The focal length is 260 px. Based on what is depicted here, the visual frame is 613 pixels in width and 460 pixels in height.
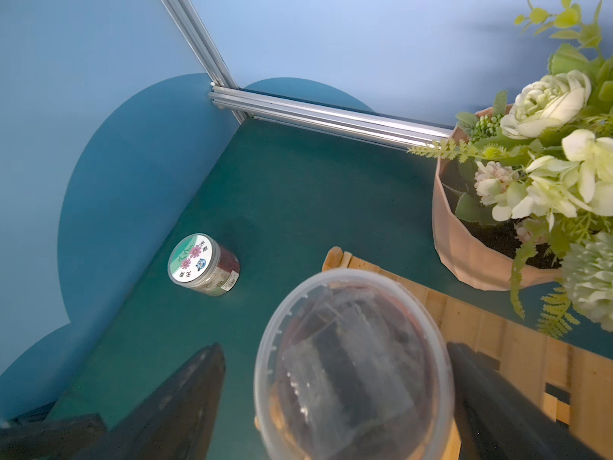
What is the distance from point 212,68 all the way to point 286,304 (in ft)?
2.02

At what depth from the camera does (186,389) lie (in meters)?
0.09

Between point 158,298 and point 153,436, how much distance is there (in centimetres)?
52.6

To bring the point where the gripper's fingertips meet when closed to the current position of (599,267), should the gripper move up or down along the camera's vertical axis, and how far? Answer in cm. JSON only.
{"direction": "up", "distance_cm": 2.5}

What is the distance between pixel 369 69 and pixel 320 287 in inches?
17.14

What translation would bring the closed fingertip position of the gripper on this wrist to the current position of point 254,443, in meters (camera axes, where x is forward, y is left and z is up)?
(0.296, 0.082, -0.238)

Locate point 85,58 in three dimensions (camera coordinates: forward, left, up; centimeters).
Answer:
(41.4, 33.6, 24.5)

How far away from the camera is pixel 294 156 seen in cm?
58.7

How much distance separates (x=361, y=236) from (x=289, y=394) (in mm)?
395

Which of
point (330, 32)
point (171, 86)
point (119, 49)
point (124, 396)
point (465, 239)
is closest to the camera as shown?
point (465, 239)

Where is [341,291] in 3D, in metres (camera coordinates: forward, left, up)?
(0.097, -0.014, -0.021)

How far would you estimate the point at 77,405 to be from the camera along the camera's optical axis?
49.4cm

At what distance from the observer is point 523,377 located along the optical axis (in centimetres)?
12.2

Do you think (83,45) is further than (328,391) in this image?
Yes

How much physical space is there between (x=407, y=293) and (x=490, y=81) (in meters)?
0.40

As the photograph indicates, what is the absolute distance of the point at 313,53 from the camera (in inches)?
17.52

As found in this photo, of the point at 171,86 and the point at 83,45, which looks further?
the point at 171,86

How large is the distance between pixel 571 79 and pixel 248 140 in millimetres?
600

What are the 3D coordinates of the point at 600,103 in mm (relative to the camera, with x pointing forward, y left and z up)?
(161, -212, 84)

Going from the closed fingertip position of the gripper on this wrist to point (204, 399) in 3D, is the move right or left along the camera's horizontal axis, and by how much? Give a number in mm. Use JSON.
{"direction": "left", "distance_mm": 44}

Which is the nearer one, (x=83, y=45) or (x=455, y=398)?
(x=455, y=398)

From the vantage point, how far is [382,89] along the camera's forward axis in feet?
1.44

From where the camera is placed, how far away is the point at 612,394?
11.0 cm

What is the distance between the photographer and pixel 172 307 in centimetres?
51.9

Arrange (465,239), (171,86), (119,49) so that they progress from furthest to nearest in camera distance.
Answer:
1. (171,86)
2. (119,49)
3. (465,239)

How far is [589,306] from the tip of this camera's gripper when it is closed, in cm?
17.1

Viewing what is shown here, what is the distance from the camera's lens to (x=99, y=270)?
0.53 meters
